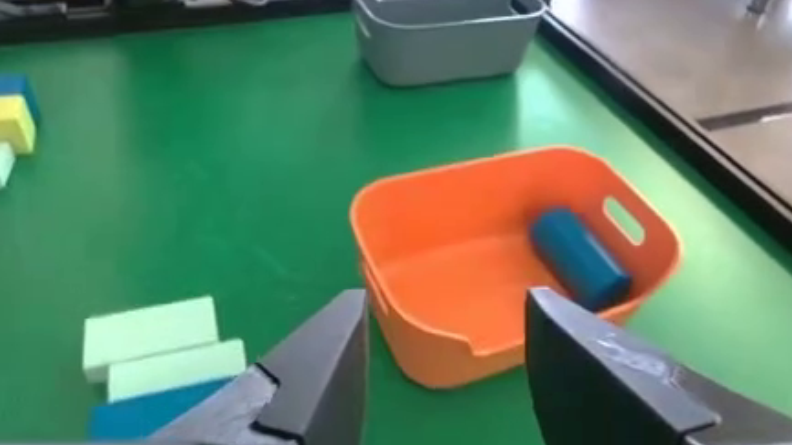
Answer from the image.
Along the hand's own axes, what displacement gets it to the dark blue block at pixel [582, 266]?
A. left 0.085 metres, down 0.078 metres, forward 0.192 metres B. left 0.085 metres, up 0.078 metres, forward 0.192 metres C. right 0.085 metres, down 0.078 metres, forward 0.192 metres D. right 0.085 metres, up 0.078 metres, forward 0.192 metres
C
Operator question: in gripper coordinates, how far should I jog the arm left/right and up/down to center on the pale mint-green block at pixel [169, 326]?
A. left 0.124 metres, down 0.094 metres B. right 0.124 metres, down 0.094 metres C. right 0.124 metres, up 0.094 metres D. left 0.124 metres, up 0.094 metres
A
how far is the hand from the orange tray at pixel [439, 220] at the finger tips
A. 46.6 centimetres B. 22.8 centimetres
B
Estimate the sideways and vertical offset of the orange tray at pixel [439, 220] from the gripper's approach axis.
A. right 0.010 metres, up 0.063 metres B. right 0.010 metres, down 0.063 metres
B
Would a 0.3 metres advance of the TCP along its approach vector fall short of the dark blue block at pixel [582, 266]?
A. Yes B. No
B
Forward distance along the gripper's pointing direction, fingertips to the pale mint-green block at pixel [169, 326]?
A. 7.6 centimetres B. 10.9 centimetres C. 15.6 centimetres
C
